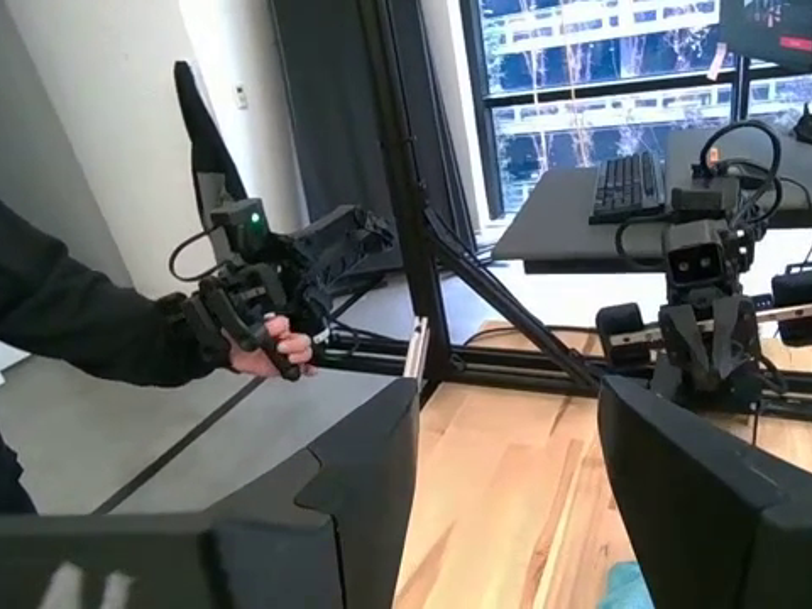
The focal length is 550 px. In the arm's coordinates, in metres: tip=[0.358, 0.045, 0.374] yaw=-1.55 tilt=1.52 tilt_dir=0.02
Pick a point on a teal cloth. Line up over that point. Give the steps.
Teal cloth: pixel (625, 586)
Where the gripper would land: below the image
Gap right in the image ≈ 0.082 m
Gap up in the image ≈ 0.223 m
Image right, in the arm's axes = (cos(yaw), sin(yaw)) = (cos(-1.55), sin(-1.55)) = (0.021, -1.000)
Image up, in the arm's axes = (-sin(yaw), cos(yaw)) = (1.000, 0.021)
Move = gap right · image right + gap up · image up = 0.082 · (0.021, -1.000) + 0.223 · (1.000, 0.021) = (0.225, -0.077) m
New position = tip + move = (0.358, 0.045) + (0.225, -0.077) = (0.583, -0.032) m
Distance to move = √(0.225² + (-0.077)²) = 0.238 m
Lined up already (within 0.02 m)? 0.238 ≥ 0.02, so no
